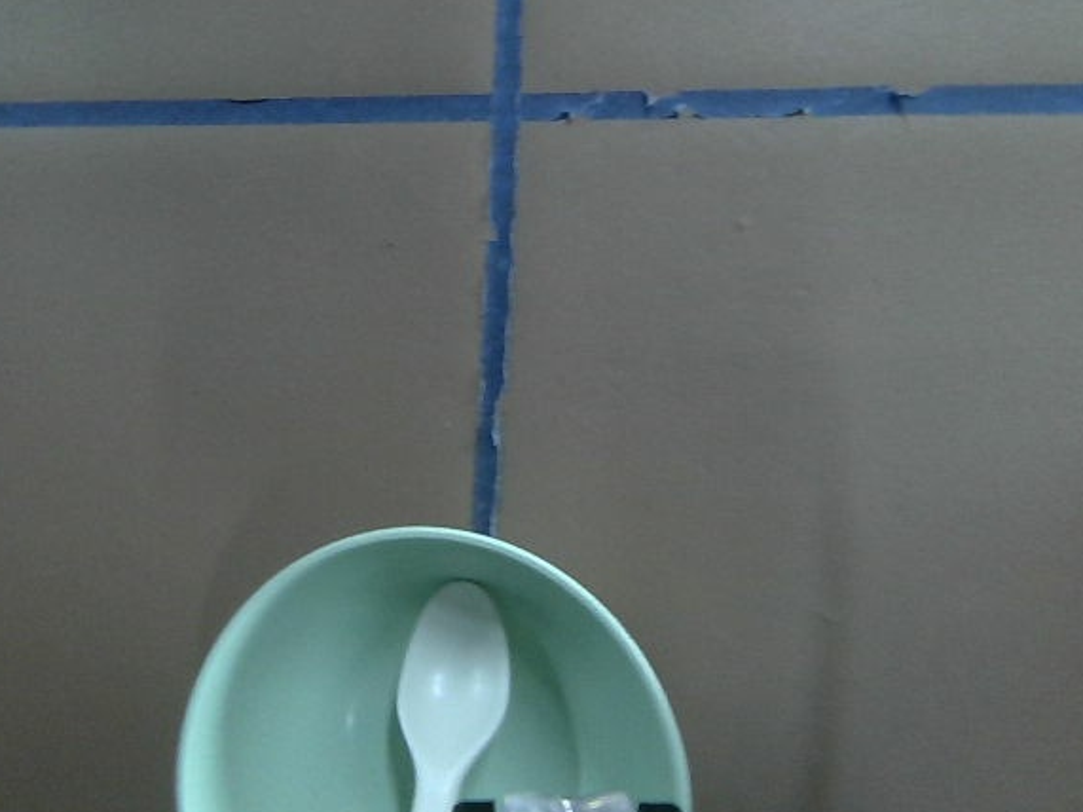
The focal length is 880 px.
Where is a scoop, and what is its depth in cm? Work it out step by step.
Position in the image: (454, 689)
Edges: (397, 710), (505, 710)
Apparent size = 505 - 397 = 108 px
Physical size: about 3.3 cm
Distance from the camera = focal length * physical size / apparent size = 880 * 3.3 / 108 = 26.9 cm
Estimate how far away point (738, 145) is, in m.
0.29
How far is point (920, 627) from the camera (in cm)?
26.8
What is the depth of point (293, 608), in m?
0.25
